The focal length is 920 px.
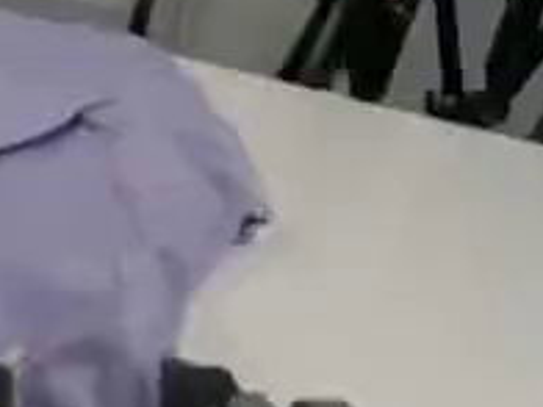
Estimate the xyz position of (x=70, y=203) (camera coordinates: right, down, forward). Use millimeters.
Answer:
(-74, 0, 333)

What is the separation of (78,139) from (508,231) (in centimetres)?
19.6

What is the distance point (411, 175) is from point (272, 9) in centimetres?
97.5

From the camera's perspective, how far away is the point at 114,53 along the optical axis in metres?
0.53

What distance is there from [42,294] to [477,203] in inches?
10.25

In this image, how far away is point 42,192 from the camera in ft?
1.10

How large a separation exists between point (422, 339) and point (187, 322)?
8.3 centimetres

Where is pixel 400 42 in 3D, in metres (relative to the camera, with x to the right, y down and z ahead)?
(0.124, -0.163, 0.976)

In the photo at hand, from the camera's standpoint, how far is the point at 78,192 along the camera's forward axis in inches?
13.49

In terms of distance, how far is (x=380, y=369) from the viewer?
293mm

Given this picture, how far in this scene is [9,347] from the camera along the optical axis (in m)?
0.24

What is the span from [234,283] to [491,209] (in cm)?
18.7

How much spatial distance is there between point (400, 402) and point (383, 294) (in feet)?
0.22

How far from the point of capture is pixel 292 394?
267mm

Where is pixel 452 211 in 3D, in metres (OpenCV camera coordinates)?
(0.079, 0.004, 0.446)

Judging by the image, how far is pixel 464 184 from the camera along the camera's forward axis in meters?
0.49

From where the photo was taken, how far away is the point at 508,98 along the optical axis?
1108mm

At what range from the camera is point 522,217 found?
462 millimetres

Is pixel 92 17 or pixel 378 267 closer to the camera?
pixel 378 267
